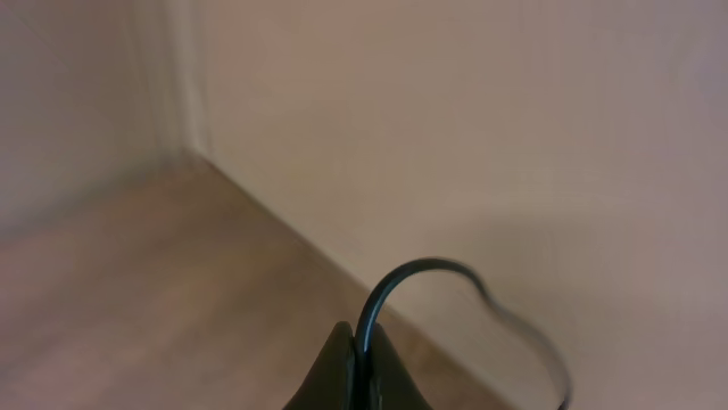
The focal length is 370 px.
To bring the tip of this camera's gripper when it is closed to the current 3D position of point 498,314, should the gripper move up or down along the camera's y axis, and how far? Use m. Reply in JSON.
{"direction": "down", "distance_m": 0.052}

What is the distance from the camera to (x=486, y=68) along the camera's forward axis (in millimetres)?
210

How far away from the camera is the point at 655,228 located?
0.20 m

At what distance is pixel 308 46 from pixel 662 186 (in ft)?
0.80

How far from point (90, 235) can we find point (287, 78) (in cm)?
27.5

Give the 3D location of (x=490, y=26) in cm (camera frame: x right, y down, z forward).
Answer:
(7.0, -9.6, 19.8)

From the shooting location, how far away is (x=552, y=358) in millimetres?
276

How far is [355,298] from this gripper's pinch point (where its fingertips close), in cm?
31.4

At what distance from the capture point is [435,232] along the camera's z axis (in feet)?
0.96

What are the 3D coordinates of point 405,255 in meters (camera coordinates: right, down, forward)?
(0.040, 0.046, 0.329)

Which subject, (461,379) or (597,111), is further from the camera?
(461,379)

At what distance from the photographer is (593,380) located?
0.26 m

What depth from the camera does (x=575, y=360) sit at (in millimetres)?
262

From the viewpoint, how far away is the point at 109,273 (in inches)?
14.32

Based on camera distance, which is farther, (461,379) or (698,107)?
(461,379)

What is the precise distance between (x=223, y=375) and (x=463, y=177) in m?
0.27

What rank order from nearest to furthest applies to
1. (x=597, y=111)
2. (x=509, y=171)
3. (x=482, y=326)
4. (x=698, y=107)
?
(x=698, y=107)
(x=597, y=111)
(x=509, y=171)
(x=482, y=326)

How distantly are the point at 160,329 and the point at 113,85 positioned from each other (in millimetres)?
248

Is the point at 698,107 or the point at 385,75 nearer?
the point at 698,107

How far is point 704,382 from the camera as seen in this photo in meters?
0.21

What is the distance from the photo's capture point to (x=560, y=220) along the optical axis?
0.733 ft

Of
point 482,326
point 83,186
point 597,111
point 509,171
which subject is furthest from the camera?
point 83,186

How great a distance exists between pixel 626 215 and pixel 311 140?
0.24 metres

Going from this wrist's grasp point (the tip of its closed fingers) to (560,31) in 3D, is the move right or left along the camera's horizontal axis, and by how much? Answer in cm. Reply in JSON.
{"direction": "right", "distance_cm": 9.9}

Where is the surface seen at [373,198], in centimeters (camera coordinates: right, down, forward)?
(1.2, -0.5, 32.0)

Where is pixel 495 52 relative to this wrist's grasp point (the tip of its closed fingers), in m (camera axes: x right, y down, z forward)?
(0.075, -0.118, 0.108)

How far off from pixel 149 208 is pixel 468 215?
0.36 m
